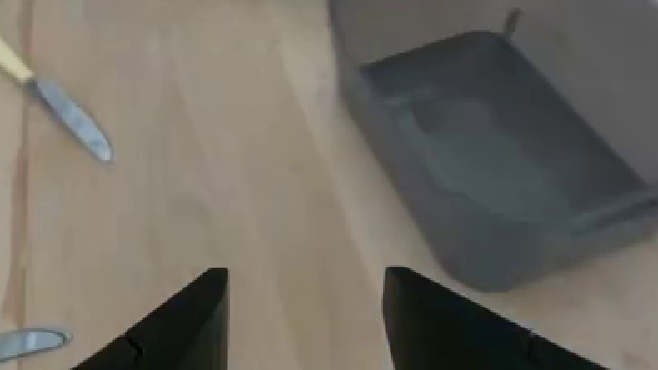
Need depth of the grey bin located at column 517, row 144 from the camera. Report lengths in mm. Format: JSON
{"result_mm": 336}
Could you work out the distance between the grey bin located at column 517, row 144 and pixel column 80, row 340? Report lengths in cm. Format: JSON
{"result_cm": 27.0}
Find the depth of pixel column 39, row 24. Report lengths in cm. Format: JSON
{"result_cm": 42.5}
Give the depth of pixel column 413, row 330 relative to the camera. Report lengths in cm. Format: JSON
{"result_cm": 9.2}
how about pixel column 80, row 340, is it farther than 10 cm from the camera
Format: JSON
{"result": true}
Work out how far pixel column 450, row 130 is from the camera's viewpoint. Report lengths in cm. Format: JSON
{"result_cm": 34.4}
